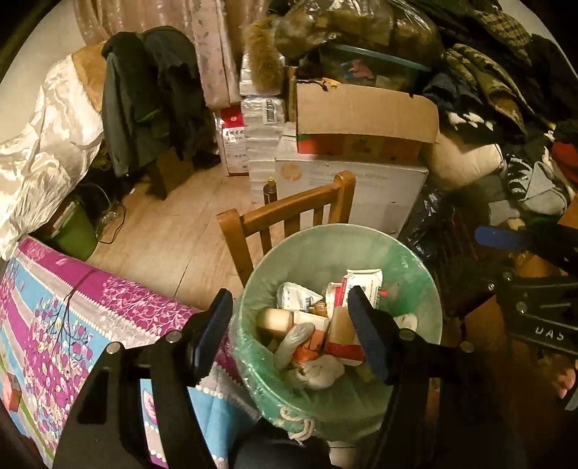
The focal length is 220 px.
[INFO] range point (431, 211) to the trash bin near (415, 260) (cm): 44.1
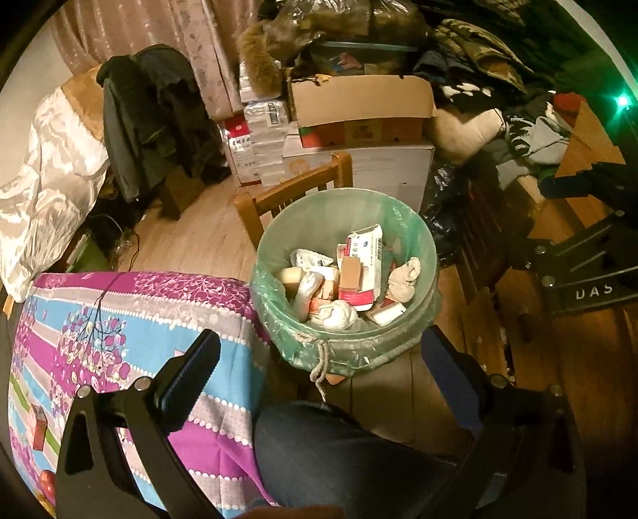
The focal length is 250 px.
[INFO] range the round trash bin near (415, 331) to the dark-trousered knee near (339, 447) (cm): 14.9
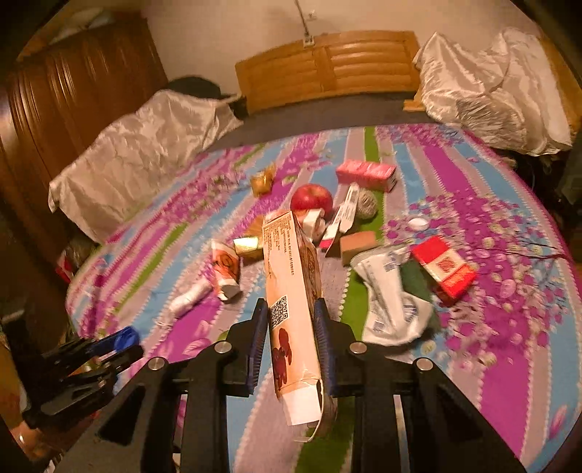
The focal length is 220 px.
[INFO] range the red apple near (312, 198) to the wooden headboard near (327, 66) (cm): 154.3
